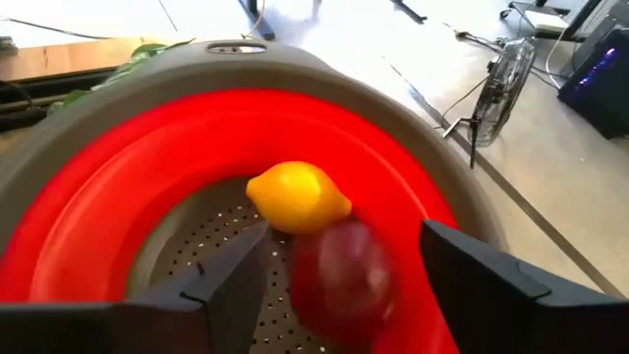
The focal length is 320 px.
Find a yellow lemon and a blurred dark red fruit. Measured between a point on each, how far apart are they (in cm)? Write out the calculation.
Yellow lemon: pixel (296, 198), depth ≈ 17.4 cm
Blurred dark red fruit: pixel (344, 270), depth ≈ 16.4 cm
Gap in the image plane ≈ 4.5 cm
Depth gap = 17.4 - 16.4 = 1.0 cm
Total distance = √(gap in the image plane² + depth gap²) = √(4.5² + 1.0²) = 4.6 cm
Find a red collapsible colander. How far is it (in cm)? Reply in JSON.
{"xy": [89, 210], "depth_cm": 14.2}
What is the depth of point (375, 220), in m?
0.182
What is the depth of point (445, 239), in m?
0.088
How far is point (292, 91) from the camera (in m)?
0.185
